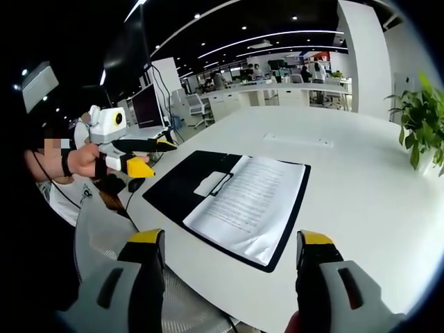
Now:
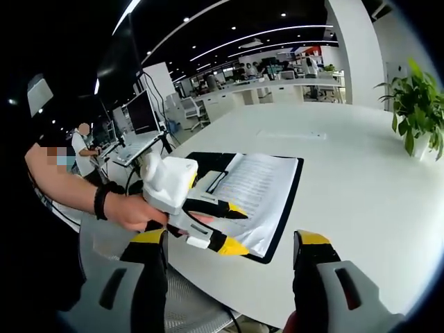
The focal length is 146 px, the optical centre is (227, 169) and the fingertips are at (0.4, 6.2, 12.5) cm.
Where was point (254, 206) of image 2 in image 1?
[260, 212]
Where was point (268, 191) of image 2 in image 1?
[275, 198]
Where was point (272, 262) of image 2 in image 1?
[275, 271]
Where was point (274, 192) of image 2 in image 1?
[280, 199]
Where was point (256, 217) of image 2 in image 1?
[261, 224]
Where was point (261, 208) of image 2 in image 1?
[266, 214]
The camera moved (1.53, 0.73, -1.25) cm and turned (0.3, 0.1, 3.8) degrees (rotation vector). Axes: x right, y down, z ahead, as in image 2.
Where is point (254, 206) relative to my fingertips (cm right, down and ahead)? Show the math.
Same point in image 1: (260, 212)
Lens distortion: small
Corrected for the turn = (260, 212) rotated by (-0.3, -0.1, -3.8) degrees = (263, 211)
Disparity in x = 263 − 254 = 9 px, too small to triangulate
Depth ≈ 30.9 cm
Right of the camera ≈ 5.9 cm
Down from the camera ≈ 8.0 cm
Offset = (right, down, depth) − fingertips = (5.9, 8.0, 30.9) − (0.4, 6.2, 12.5) = (5.5, 1.8, 18.4) cm
Would the fingertips close on that exact spot? no
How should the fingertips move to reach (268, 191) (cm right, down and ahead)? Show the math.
Same point in image 1: (275, 198)
Lens distortion: small
Corrected for the turn = (275, 198) rotated by (-0.3, -0.1, -3.8) degrees = (277, 196)
Disparity in x = 277 − 268 = 9 px, too small to triangulate
Depth ≈ 33.3 cm
Right of the camera ≈ 9.7 cm
Down from the camera ≈ 5.2 cm
Offset = (right, down, depth) − fingertips = (9.7, 5.2, 33.3) − (0.4, 6.2, 12.5) = (9.3, -1.0, 20.8) cm
Would the fingertips close on that exact spot? no
